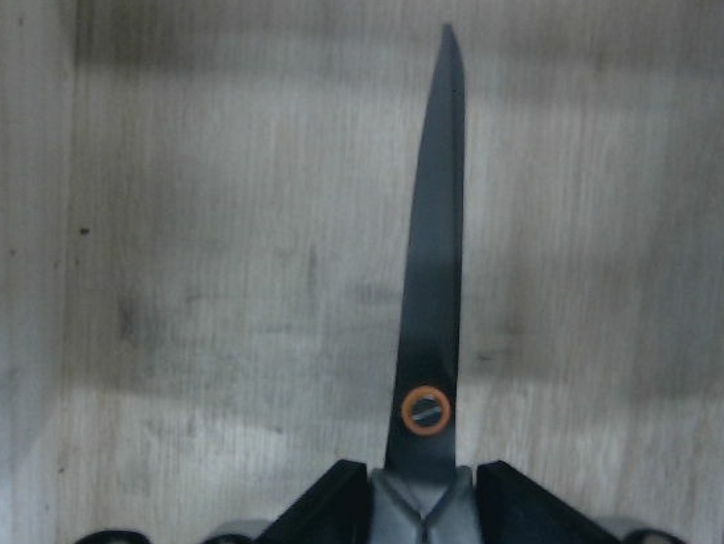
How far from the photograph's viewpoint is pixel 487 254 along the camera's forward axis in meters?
0.170

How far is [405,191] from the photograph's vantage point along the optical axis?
167mm

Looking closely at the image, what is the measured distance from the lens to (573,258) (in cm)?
17.1

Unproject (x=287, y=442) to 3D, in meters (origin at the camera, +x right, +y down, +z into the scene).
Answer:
(-0.021, 0.048, 0.173)

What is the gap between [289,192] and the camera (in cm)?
16.6

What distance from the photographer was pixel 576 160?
6.64 inches

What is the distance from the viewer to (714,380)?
17.7 centimetres

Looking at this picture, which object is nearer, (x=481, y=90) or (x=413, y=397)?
(x=413, y=397)

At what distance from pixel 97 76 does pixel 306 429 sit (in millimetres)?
111

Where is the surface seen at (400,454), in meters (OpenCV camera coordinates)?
(0.008, 0.039, 0.132)

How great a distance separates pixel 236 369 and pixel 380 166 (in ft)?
0.226

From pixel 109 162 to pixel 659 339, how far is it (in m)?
0.161

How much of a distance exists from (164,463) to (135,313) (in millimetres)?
43

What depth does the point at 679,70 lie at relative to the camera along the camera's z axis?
0.550 feet

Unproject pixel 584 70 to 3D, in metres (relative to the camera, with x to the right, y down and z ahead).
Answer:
(0.061, -0.055, 0.166)

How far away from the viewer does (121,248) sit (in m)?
0.166

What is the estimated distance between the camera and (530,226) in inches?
6.68

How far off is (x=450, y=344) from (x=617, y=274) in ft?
0.223

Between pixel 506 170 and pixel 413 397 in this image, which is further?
pixel 506 170

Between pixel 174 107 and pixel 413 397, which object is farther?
pixel 174 107

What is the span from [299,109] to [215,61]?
2.5cm
